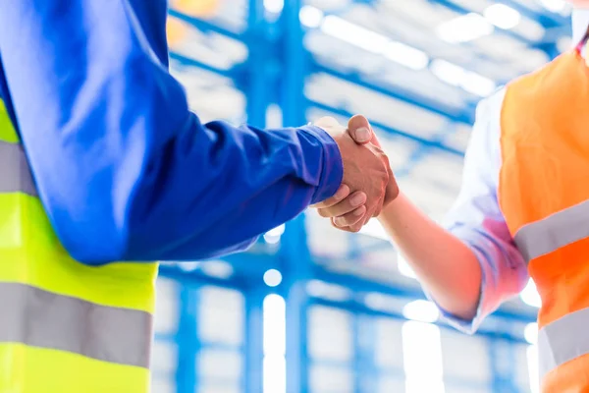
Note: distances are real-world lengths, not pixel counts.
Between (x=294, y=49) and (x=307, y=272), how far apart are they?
2129 millimetres

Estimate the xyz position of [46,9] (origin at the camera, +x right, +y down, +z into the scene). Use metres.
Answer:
(-0.27, -0.20, 0.84)

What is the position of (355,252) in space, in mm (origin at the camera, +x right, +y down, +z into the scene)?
(688, 633, 8773)

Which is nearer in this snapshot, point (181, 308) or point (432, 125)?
point (181, 308)

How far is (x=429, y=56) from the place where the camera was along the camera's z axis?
8.87 metres

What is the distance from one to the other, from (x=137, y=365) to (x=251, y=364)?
6.10 meters

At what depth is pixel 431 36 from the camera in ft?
29.3

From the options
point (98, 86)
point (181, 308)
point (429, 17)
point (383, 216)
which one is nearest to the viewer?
point (98, 86)

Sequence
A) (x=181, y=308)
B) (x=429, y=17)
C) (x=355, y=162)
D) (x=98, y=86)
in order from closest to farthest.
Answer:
1. (x=98, y=86)
2. (x=355, y=162)
3. (x=181, y=308)
4. (x=429, y=17)

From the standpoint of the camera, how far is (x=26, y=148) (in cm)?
84

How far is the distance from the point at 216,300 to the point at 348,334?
180 centimetres

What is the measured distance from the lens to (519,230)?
132cm

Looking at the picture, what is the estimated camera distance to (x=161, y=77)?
813 millimetres

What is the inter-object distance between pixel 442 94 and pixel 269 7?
8.72 feet

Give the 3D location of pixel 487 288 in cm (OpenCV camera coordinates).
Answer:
(34, 16, 138)

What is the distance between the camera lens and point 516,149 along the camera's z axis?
4.45 ft

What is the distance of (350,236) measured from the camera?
8875mm

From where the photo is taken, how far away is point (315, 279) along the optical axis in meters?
7.46

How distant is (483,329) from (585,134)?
905 centimetres

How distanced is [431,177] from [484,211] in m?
8.18

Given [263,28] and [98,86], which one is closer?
[98,86]

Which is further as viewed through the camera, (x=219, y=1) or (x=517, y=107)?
(x=219, y=1)

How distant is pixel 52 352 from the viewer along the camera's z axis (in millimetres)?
818
